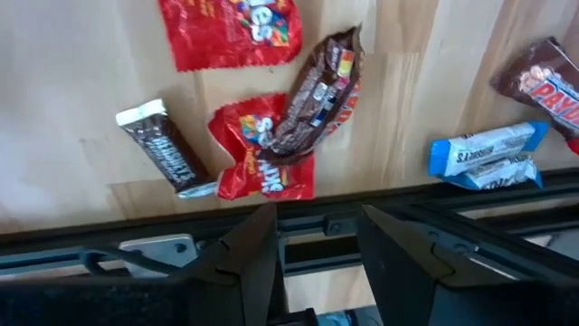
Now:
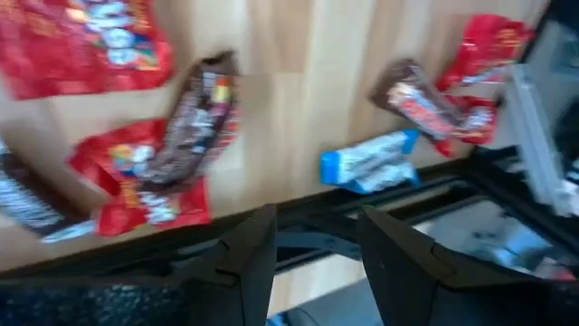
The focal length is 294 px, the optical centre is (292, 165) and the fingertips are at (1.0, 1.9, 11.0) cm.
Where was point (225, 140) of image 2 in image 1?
[343, 115]
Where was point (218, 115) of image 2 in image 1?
[339, 89]
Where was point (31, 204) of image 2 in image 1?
[174, 160]
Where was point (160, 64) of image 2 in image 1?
[291, 41]
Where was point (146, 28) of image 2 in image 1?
[283, 6]
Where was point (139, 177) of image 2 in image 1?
[262, 145]
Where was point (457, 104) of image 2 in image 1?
out of view
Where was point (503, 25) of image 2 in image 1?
out of view
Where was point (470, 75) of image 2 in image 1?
out of view
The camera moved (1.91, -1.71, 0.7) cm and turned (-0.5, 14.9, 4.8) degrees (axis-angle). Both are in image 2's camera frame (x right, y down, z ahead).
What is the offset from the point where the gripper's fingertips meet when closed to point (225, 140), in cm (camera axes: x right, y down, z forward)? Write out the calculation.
Match in image 1: (343, 115)
Lens distortion: small
Corrected for the turn = (343, 115) rotated by (0.5, -14.9, -4.8) degrees = (262, 112)
Shift in x = 262 - 225 = 37 px
Pixels from centre = 262 - 292 = -30 px
Depth = (focal length · move right - pixels from centre · move ahead) / shift = (294 · 1.91 - (-30) · 0.7) / 37 = (561.54 - (-21)) / 37 = 582.54 / 37 = 15.7 cm
Right of the camera = (x - centre x) · depth / focal length = (225 - 292) · 15.7 / 294 = -3.6 cm
Down from the camera = (y - centre y) · depth / focal length = (140 - 165) · 15.7 / 294 = -1.3 cm
From the fingertips = (right, down, depth) - fingertips = (-3.6, -1.3, 15.7) - (1.0, 1.9, 11.0) = (-4.6, -3.2, 4.7) cm
Is that point where the fingertips would close? no
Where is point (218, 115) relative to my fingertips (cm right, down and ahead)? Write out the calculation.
Match in image 1: (339, 89)
Lens distortion: small
Corrected for the turn = (339, 89) rotated by (0.5, -14.9, -4.8) degrees = (256, 86)
Shift in x = 256 - 218 = 38 px
Pixels from centre = 256 - 292 = -36 px
Depth = (focal length · move right - pixels from centre · move ahead) / shift = (294 · 1.91 - (-36) · 0.7) / 38 = (561.54 - (-25.2)) / 38 = 586.74 / 38 = 15.4 cm
Right of the camera = (x - centre x) · depth / focal length = (218 - 292) · 15.4 / 294 = -3.9 cm
Down from the camera = (y - centre y) · depth / focal length = (115 - 165) · 15.4 / 294 = -2.6 cm
From the fingertips = (right, down, depth) - fingertips = (-3.9, -2.6, 15.4) - (1.0, 1.9, 11.0) = (-4.9, -4.5, 4.4) cm
Is that point where the fingertips would close? no
